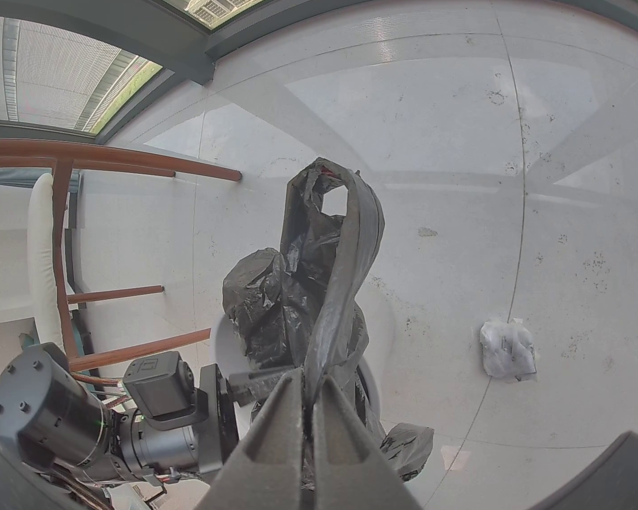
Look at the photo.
Please determine whether the point at (x=418, y=104) is closer to the camera than the point at (x=101, y=219).
A. Yes
B. No

A. Yes

How far from the camera would you say the point at (x=99, y=176) is?
A. 3960 millimetres
B. 1148 millimetres
C. 7356 millimetres
D. 2132 millimetres

B. 1148 millimetres

How far is the point at (x=183, y=187) from where the picture was taken?
A. 670 millimetres
B. 453 millimetres
C. 306 millimetres
D. 207 millimetres

A. 670 millimetres

If I drew a straight line from the point at (x=183, y=187) to the point at (x=101, y=219), how long would it be?
A. 1054 millimetres
B. 2142 millimetres

A. 1054 millimetres

Say how far the point at (x=99, y=176) is from the point at (x=418, y=104).
A. 3574 millimetres
B. 6890 millimetres
C. 1854 millimetres

C. 1854 millimetres

I'm trying to tell which is farther from the camera, the point at (x=152, y=104) or the point at (x=310, y=125).
A. the point at (x=310, y=125)
B. the point at (x=152, y=104)

B. the point at (x=152, y=104)

What is the depth value of the point at (x=113, y=111)?
A. 897 millimetres
B. 1826 millimetres

A. 897 millimetres

